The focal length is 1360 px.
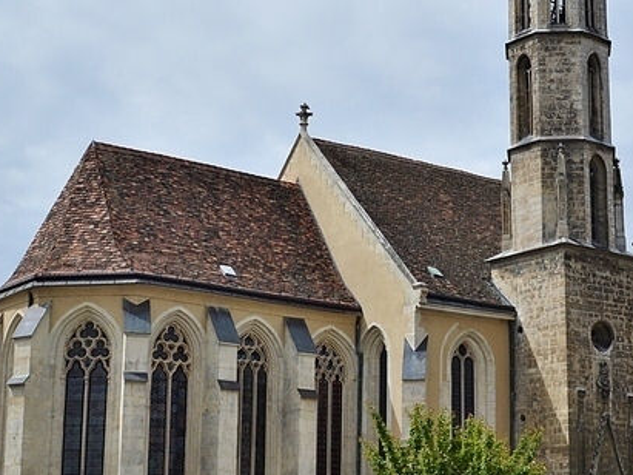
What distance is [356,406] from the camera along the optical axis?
40.2 metres

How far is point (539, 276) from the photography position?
4011 cm

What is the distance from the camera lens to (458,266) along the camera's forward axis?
42.1 meters

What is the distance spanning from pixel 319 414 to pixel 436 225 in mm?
7754

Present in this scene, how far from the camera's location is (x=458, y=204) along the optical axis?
4611 centimetres

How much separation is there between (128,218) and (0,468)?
295 inches

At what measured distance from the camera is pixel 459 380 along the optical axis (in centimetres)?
4033

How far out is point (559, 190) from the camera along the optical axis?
130ft

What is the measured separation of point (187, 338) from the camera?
37.5 meters

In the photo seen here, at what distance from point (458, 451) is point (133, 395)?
11.5 m

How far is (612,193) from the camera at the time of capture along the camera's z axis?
4062 centimetres

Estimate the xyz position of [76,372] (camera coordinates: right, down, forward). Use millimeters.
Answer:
(-6230, 3495, 36332)

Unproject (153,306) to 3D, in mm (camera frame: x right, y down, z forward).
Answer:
(-4305, 1804, 36721)

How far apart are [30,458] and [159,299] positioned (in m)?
5.19

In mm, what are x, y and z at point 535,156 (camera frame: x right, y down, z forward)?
(6551, -2416, 40348)

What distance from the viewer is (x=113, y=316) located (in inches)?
1427

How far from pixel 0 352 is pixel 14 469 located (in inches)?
147

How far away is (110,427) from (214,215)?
8.10 m
